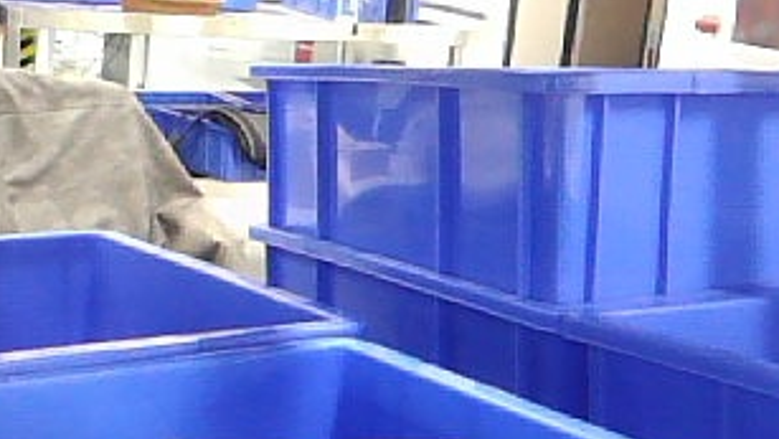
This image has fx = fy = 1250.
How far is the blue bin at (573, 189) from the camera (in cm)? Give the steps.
Physical size ≈ 15.1 cm
Endpoints: (572, 303), (576, 72)
Size in pixels = √((576 − 572)² + (303 − 72)²) = 231 px
Distance = focal length × physical size ÷ size in pixels = 1250 × 15.1 ÷ 231 = 81.7 cm
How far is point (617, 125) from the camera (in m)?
0.826
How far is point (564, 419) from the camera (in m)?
0.552
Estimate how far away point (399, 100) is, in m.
0.967
